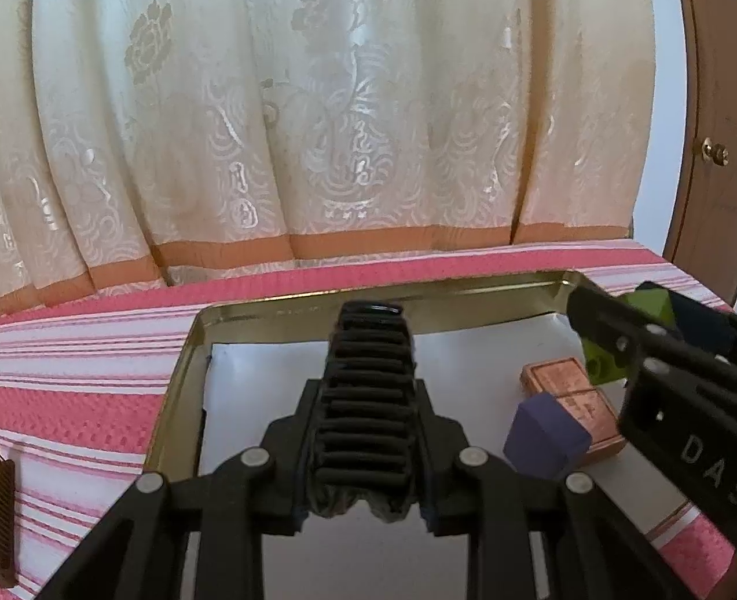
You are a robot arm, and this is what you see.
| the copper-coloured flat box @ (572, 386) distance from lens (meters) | 0.18 |
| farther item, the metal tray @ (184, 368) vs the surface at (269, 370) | surface at (269, 370) |
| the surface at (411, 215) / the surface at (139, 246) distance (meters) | 0.30 |
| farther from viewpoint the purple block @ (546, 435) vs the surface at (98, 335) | surface at (98, 335) |
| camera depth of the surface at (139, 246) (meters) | 0.32 |
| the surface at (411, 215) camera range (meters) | 0.38 |
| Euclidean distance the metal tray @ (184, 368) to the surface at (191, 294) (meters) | 0.19 |
